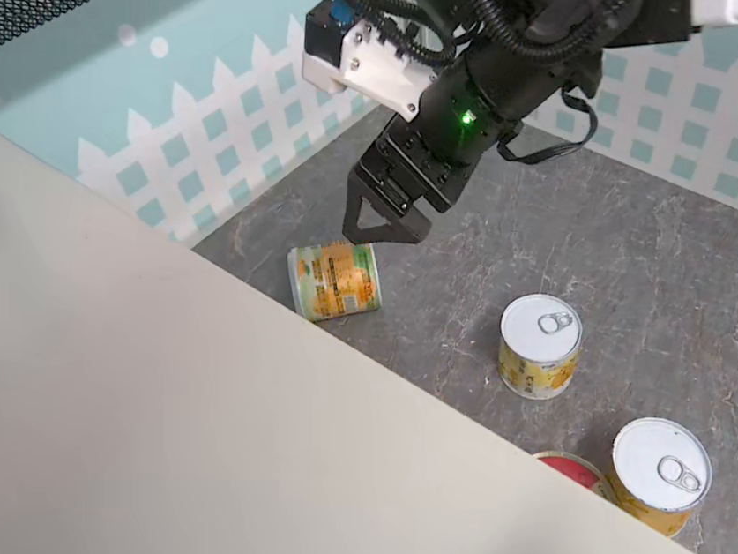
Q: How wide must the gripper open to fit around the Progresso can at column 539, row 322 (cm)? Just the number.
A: 7.1
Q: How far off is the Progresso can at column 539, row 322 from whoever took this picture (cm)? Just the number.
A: 55.9
